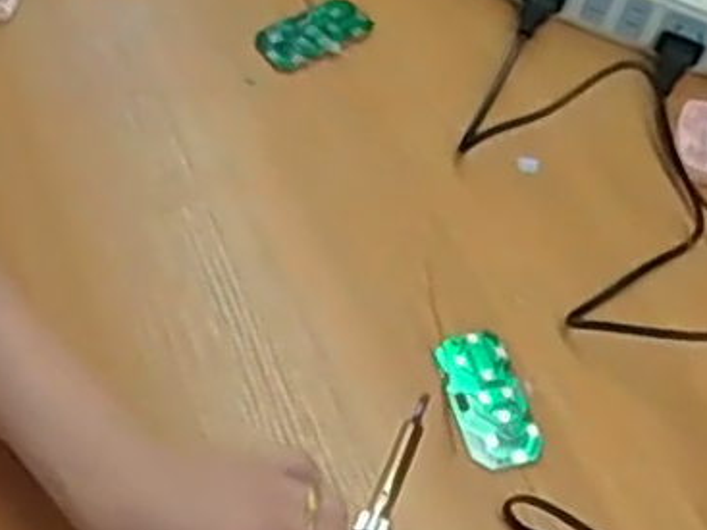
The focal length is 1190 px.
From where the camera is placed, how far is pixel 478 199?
2.264 feet

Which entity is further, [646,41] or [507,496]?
[646,41]

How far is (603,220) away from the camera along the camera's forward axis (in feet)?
2.267

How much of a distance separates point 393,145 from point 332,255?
3.54 inches

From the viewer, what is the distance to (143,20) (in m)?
0.736

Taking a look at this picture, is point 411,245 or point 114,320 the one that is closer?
point 114,320

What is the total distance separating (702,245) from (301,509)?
30.4 cm

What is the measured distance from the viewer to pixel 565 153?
0.708 meters

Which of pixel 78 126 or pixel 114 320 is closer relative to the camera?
pixel 114 320

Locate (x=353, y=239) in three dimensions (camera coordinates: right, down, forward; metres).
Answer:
(0.000, -0.014, 0.660)

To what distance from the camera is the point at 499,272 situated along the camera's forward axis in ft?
2.173

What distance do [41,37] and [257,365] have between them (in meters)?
0.267

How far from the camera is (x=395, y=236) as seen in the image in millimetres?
666

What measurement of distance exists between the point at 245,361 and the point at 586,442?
17.7 cm

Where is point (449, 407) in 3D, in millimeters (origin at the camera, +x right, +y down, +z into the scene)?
(48, 71, 602)

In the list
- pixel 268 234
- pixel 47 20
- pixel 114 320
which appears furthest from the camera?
pixel 47 20

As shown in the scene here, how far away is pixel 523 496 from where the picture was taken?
0.587 metres

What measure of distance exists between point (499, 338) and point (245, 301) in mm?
136

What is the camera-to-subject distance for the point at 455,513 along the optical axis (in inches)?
22.55

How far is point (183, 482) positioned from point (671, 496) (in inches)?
9.83

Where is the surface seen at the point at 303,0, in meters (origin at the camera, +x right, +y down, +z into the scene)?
(-0.032, -0.170, 0.764)

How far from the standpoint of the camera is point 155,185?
2.129ft

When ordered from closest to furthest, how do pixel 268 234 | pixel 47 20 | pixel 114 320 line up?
1. pixel 114 320
2. pixel 268 234
3. pixel 47 20
